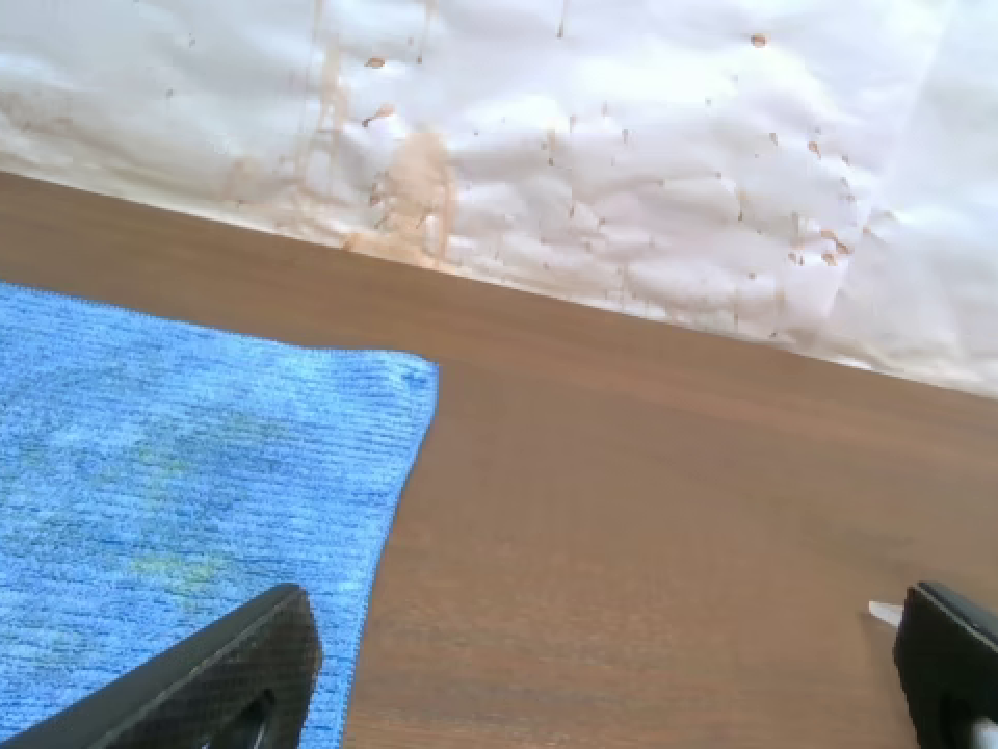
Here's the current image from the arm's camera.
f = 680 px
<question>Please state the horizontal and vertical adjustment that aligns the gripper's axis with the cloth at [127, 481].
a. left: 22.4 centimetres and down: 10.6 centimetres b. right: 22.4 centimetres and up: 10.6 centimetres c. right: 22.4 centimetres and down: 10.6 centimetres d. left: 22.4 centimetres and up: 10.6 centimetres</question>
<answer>a.</answer>
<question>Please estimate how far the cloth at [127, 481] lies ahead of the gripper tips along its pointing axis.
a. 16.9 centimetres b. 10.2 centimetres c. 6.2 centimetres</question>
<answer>a.</answer>
